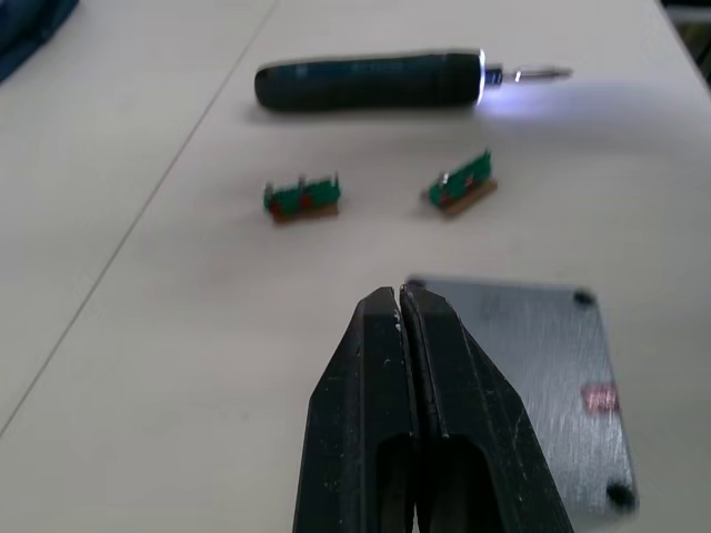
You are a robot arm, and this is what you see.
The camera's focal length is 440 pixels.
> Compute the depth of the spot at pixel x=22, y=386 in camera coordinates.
Roughly 222 millimetres
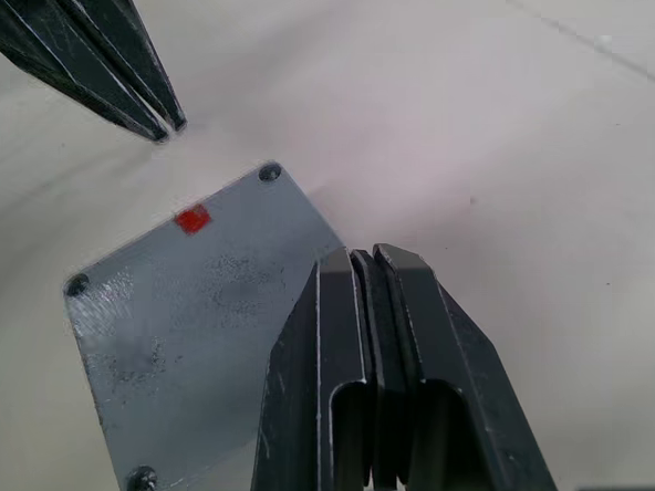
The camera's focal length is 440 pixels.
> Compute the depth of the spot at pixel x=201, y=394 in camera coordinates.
Roughly 107 millimetres
